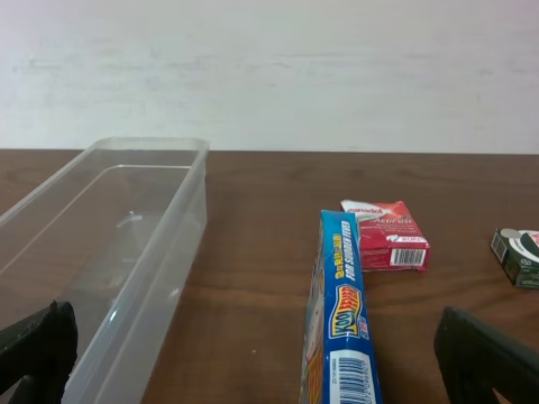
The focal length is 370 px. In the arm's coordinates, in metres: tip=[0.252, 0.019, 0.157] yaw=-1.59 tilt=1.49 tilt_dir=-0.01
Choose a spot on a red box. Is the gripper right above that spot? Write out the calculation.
Red box: at (385, 235)
Spot straight below the gripper: below the image
Error right in the image ~ 0.113 m
Error up in the image ~ 0.222 m
Image right, in the arm's axes = (cos(yaw), sin(yaw)) = (cos(-1.59), sin(-1.59)) = (-0.019, -1.000)
Image up, in the arm's axes = (-sin(yaw), cos(yaw)) = (1.000, -0.019)
Move = error right * image right + error up * image up = 0.113 * (-0.019, -1.000) + 0.222 * (1.000, -0.019) = (0.220, -0.117) m
New position = tip + move = (0.252, 0.019) + (0.220, -0.117) = (0.472, -0.098) m
Length of the move = sqrt(0.220**2 + (-0.117)**2) = 0.249 m
Lined up (within 0.02 m)? 0.249 >= 0.02, so no
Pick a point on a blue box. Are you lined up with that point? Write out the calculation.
Blue box: at (341, 314)
Spot straight below the gripper: below the image
Error right in the image ~ 0.037 m
Error up in the image ~ 0.061 m
Image right, in the arm's axes = (cos(yaw), sin(yaw)) = (cos(-1.59), sin(-1.59)) = (-0.019, -1.000)
Image up, in the arm's axes = (-sin(yaw), cos(yaw)) = (1.000, -0.019)
Move = error right * image right + error up * image up = 0.037 * (-0.019, -1.000) + 0.061 * (1.000, -0.019) = (0.060, -0.038) m
New position = tip + move = (0.252, 0.019) + (0.060, -0.038) = (0.312, -0.019) m
Length of the move = sqrt(0.060**2 + (-0.038)**2) = 0.071 m
Lined up (within 0.02 m)? 0.071 >= 0.02, so no
